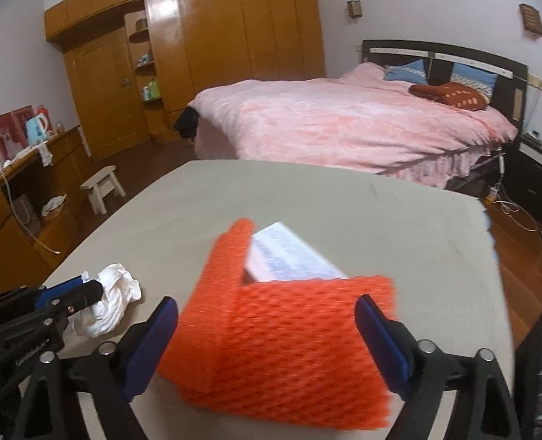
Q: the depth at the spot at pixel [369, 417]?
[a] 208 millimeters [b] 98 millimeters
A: [b]
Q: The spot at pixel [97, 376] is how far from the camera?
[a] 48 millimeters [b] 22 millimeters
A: [a]
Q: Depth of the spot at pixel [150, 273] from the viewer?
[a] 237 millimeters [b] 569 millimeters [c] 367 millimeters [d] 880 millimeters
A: [a]
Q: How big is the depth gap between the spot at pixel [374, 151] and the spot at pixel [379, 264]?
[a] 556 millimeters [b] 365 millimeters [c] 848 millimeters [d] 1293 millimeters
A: [b]
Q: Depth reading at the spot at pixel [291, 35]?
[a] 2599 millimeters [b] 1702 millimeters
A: [a]
